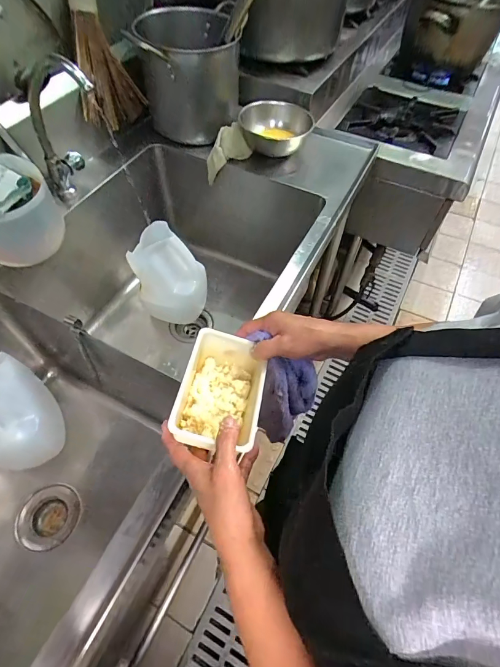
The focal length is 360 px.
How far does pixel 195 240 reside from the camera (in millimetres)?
1049

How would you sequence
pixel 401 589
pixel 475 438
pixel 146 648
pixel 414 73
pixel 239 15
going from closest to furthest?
pixel 401 589
pixel 475 438
pixel 239 15
pixel 146 648
pixel 414 73

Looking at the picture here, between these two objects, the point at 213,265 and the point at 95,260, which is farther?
the point at 213,265

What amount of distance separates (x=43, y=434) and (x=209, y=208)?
2.120ft

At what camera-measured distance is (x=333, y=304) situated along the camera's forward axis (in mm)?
1540

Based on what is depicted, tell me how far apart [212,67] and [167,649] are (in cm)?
146.9

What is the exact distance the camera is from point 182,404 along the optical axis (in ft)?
1.401

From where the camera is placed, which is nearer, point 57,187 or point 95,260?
point 57,187

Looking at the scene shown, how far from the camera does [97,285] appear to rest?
929 mm

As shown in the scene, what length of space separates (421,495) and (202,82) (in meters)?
0.887

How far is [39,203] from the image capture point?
1.905 ft

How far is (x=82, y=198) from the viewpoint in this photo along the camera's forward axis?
2.497ft

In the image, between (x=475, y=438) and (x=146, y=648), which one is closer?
(x=475, y=438)

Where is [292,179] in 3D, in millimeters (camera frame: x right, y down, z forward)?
(100, -366, 849)

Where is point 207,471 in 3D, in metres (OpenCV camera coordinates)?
(-0.041, 0.134, 0.348)

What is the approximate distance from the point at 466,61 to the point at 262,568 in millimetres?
1649

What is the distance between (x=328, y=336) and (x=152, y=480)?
287 millimetres

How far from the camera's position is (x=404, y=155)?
0.944 metres

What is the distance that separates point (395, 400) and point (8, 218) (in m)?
0.604

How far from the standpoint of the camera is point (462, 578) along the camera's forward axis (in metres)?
0.153

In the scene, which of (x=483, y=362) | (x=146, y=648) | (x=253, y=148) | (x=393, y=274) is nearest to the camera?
(x=483, y=362)

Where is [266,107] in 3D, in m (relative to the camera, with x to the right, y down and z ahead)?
(0.040, -0.552, 0.877)

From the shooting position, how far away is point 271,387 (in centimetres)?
44.1
